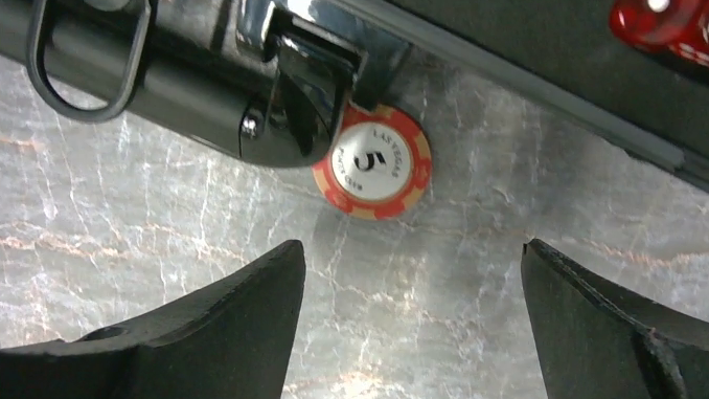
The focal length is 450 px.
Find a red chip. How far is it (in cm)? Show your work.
Pixel: (374, 170)
Endpoints: (348, 214), (406, 114)
Apparent size = sqrt((406 - 348)^2 + (214 - 114)^2) = 116 px
Real size: about 3.9 cm
Distance = focal length * real size / apparent size = 450 * 3.9 / 116 = 15.1 cm
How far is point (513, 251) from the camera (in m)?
0.163
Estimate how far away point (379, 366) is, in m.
0.181
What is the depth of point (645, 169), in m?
0.152
